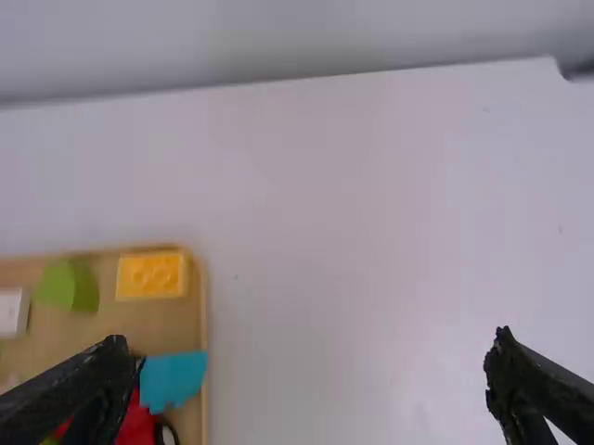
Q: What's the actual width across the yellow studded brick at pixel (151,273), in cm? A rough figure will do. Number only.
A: 4
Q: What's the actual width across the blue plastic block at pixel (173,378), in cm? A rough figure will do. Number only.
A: 4
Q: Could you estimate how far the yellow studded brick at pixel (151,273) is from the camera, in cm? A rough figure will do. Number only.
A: 27
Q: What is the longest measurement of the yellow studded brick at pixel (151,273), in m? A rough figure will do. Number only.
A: 0.05
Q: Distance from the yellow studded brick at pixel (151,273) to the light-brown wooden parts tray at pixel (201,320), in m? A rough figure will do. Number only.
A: 0.05
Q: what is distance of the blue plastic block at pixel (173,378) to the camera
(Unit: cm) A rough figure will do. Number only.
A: 23
